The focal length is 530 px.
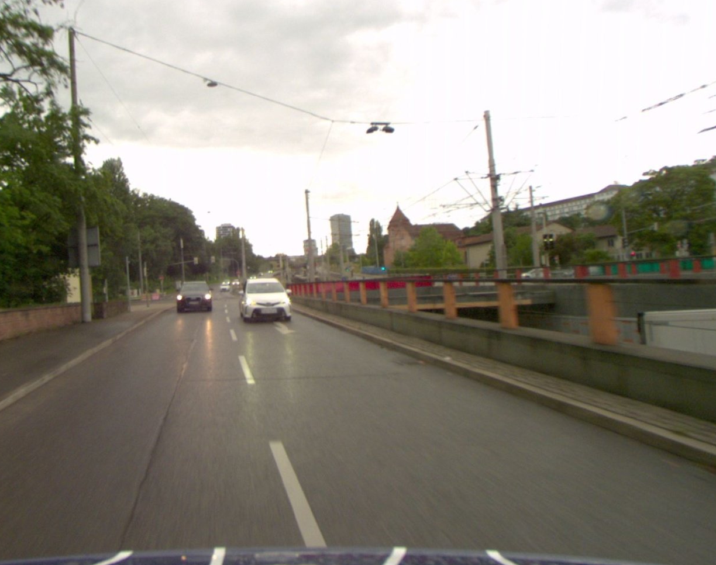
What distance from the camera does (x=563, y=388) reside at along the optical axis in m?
7.41

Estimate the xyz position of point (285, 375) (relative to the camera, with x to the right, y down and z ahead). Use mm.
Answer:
(-1674, 2045, 11560)

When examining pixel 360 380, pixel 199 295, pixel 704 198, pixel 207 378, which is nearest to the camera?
pixel 207 378

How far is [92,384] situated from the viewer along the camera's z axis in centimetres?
812

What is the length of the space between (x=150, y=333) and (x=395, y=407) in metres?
10.4

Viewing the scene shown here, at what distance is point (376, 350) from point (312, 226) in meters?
35.1

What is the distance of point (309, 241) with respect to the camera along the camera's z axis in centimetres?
4830

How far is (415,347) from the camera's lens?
1212cm

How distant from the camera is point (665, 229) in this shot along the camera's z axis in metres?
88.2

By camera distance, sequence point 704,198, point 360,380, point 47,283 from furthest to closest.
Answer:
point 704,198 → point 47,283 → point 360,380

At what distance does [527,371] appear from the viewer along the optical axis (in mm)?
8243

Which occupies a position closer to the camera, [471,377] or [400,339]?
[471,377]

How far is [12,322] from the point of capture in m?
12.9

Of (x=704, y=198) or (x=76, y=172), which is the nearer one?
(x=76, y=172)

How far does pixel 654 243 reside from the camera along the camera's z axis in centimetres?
9070

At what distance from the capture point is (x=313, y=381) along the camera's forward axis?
11.0 meters

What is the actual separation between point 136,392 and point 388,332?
7.42 m

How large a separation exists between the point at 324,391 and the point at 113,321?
13.8m

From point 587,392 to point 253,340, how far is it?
42.2 feet

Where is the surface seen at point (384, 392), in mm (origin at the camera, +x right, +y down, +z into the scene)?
(333, 1947, 9762)

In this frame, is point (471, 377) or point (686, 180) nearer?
point (471, 377)

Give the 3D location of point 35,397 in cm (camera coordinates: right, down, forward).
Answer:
(-477, 173, 698)

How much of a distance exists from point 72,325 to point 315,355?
10326 millimetres
